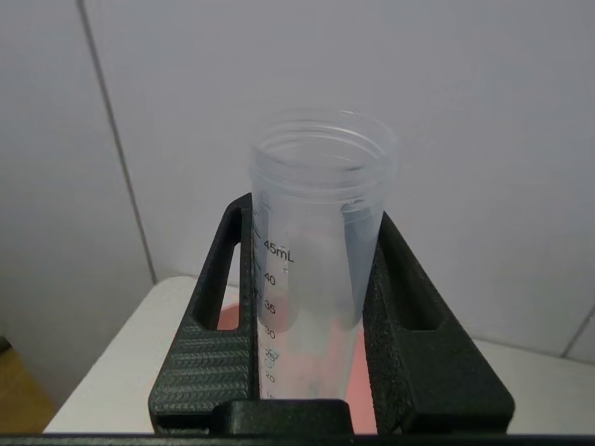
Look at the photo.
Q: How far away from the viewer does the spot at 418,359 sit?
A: about 0.073m
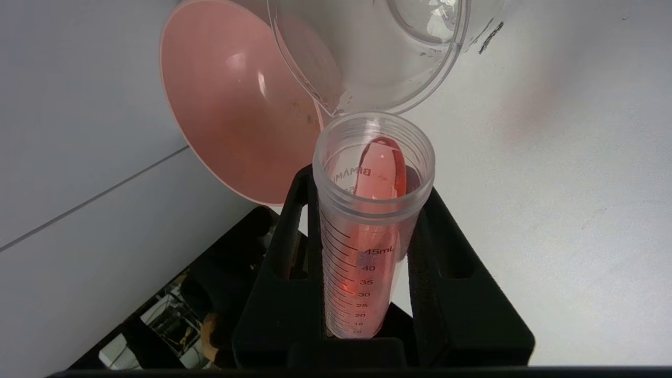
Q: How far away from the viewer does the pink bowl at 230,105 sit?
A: about 0.293m
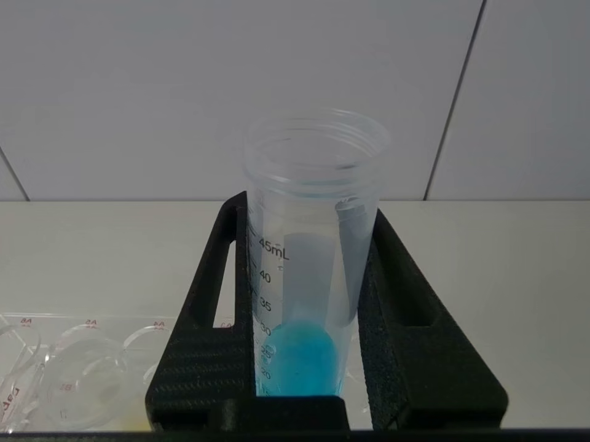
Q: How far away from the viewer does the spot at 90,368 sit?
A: about 0.265m
